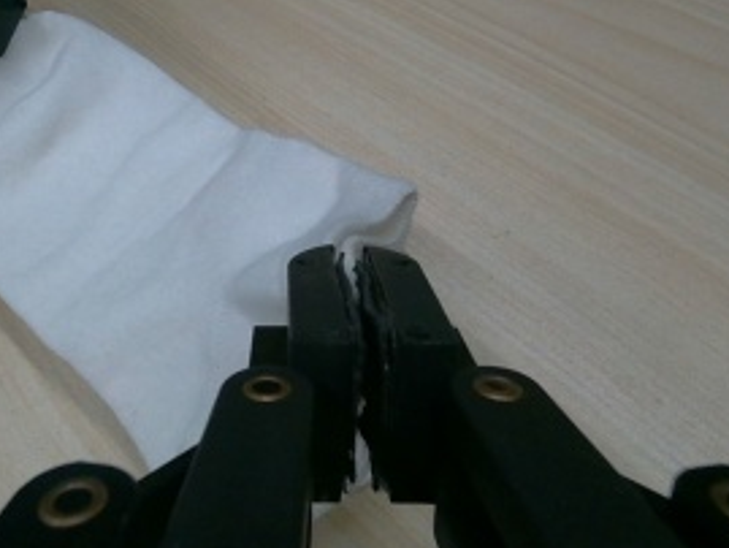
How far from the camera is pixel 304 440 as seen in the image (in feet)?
0.211

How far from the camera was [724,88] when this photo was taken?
192 millimetres

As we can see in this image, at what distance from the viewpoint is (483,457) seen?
0.066 meters

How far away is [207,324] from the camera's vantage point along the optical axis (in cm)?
15.7

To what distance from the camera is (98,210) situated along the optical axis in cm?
17.4

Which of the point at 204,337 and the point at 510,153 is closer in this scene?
the point at 204,337

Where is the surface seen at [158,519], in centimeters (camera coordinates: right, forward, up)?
(-2.2, 6.2, -2.7)

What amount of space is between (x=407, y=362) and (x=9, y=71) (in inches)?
6.73

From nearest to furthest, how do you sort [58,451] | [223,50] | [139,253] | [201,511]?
1. [201,511]
2. [58,451]
3. [139,253]
4. [223,50]

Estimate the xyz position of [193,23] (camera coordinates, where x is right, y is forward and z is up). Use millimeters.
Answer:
(-65, 214, 95)

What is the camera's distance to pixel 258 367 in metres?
0.075

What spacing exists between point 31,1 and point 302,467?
24.6 centimetres

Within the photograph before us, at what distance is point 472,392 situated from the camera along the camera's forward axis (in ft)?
0.248

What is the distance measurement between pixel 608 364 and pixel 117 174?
0.149 m

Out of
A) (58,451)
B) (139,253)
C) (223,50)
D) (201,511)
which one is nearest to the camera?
(201,511)

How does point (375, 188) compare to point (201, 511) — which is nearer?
point (201, 511)

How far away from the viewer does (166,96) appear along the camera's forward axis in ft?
0.596

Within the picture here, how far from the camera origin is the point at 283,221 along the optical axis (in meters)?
0.156

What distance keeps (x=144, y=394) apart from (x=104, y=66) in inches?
4.11

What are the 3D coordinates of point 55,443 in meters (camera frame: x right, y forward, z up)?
(-0.081, 0.146, -0.044)

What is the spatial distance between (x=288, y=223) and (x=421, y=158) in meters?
0.052

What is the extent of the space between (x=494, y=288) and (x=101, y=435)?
0.362ft
